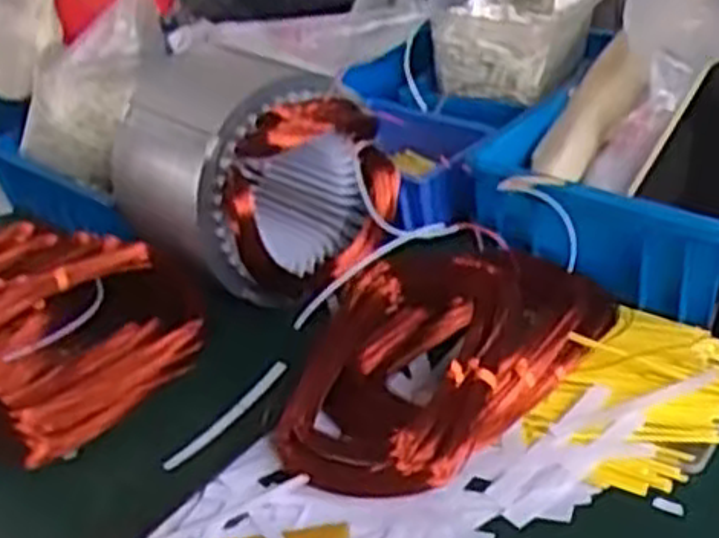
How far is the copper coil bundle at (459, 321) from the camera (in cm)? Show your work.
Endpoints: (317, 488), (545, 259)
Real size ≈ 20.0 cm
Apparent size = sqrt((545 - 317)^2 + (488 - 259)^2) = 323 px
Focal length ≈ 1020 px
Depth = focal length * real size / apparent size = 1020 * 20.0 / 323 = 63.2 cm
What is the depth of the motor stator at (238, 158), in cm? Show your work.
Endpoints: (111, 178), (399, 178)
Real size ≈ 19.7 cm
Apparent size = 399 - 111 = 288 px
Depth = focal length * real size / apparent size = 1020 * 19.7 / 288 = 69.8 cm
